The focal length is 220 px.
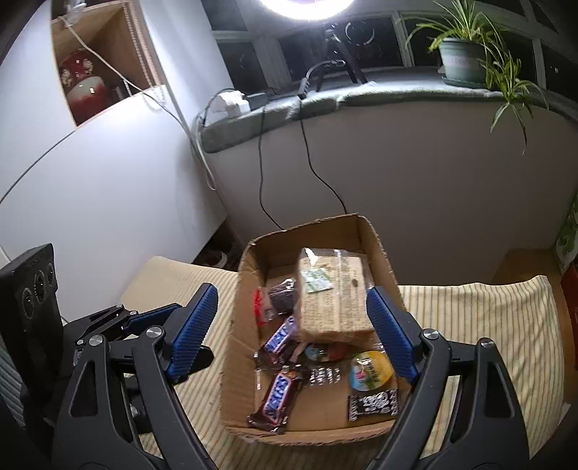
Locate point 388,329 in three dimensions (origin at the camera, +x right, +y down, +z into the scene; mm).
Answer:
(43, 45, 85)

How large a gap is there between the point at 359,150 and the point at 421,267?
41.1 centimetres

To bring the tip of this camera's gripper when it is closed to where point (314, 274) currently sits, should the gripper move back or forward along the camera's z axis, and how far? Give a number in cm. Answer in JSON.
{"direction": "forward", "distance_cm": 10.8}

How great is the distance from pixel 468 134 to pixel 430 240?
1.014 ft

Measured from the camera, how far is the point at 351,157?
1.543ft

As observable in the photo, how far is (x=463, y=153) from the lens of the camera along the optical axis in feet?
1.152

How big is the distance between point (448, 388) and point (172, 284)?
476mm

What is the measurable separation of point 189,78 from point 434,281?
1.047 metres

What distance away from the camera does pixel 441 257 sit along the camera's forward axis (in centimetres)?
54.3

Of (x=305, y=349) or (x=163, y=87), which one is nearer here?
(x=305, y=349)

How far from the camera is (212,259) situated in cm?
82.0

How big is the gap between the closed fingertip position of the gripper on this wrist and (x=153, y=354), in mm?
87

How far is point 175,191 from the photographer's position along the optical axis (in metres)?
0.586

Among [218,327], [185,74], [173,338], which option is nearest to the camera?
[173,338]

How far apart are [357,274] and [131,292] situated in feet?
1.610

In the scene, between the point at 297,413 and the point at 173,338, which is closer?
the point at 173,338

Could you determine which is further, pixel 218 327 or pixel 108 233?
pixel 108 233

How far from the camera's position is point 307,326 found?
19.9 centimetres

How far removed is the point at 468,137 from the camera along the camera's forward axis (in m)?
0.323

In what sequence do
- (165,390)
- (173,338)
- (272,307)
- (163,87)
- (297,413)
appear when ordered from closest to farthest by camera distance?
(165,390) < (173,338) < (297,413) < (272,307) < (163,87)

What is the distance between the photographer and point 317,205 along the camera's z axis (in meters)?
0.595

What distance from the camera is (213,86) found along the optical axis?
649mm

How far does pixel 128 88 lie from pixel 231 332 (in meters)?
0.716

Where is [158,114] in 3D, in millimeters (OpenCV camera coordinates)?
(-381, -327, 496)

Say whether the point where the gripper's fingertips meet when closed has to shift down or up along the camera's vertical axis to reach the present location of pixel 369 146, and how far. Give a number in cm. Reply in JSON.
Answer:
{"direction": "up", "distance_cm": 21.4}

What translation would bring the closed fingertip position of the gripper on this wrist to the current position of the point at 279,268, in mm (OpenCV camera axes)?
(-19, 26, 211)

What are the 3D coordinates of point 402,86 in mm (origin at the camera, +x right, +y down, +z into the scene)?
(236, -299, 353)
